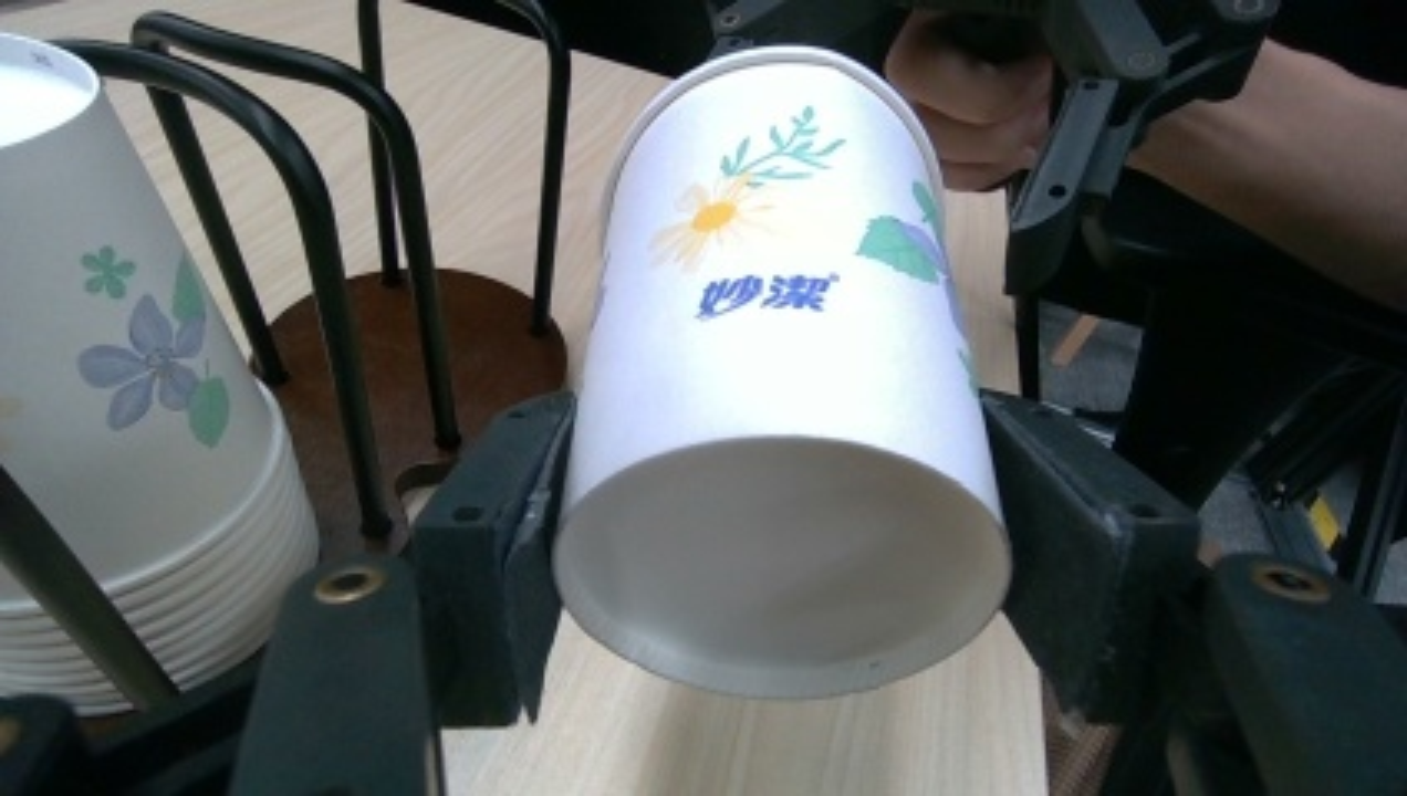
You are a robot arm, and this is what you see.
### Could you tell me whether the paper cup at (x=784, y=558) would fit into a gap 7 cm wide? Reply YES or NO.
YES

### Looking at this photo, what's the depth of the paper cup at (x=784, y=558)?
Looks like 7.4 cm.

